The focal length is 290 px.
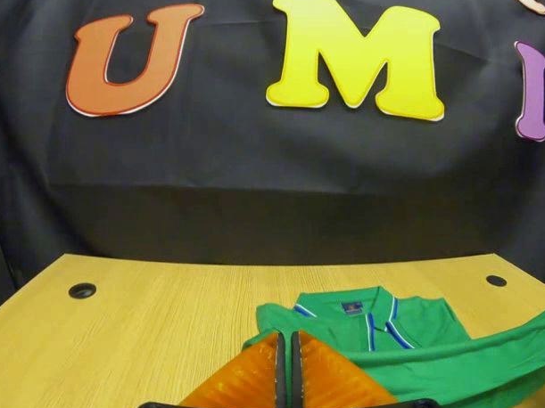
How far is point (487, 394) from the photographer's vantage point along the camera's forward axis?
6.38 inches

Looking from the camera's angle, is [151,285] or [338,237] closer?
[151,285]

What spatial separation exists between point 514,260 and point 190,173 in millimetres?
846

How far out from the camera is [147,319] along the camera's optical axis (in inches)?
13.65

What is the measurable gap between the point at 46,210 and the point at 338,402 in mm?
690

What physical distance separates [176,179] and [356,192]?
325 millimetres

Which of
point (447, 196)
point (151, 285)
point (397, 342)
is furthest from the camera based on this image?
point (447, 196)

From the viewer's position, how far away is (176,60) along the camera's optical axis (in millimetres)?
449

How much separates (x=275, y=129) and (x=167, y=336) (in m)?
0.401

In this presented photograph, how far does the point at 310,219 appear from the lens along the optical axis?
51.7 cm

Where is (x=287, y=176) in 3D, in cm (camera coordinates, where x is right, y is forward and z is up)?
(2.6, 49.3, 5.4)

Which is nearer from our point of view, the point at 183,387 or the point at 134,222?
the point at 183,387

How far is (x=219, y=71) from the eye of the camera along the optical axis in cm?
45.8

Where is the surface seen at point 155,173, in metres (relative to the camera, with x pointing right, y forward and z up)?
(-0.212, 0.487, 0.065)

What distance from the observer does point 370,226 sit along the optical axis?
52.6 cm

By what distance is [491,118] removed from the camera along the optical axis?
455 millimetres

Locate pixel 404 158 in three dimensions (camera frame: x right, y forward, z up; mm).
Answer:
(239, 477, 98)

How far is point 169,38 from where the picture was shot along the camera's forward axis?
1.443 ft

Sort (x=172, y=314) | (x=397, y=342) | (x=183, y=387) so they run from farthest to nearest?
(x=172, y=314) → (x=397, y=342) → (x=183, y=387)

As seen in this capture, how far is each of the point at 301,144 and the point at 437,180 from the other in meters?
0.281

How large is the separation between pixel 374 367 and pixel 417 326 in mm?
138

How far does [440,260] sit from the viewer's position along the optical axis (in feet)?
1.822
